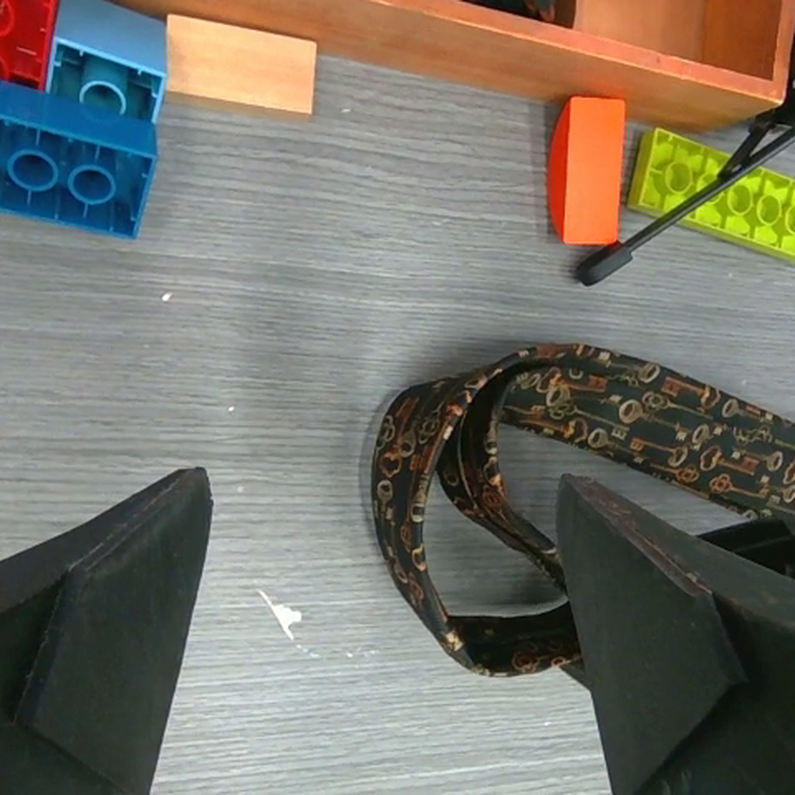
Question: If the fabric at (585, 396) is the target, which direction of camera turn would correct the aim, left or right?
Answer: Right.

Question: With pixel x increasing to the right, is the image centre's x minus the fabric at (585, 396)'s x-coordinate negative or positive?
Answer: Negative.

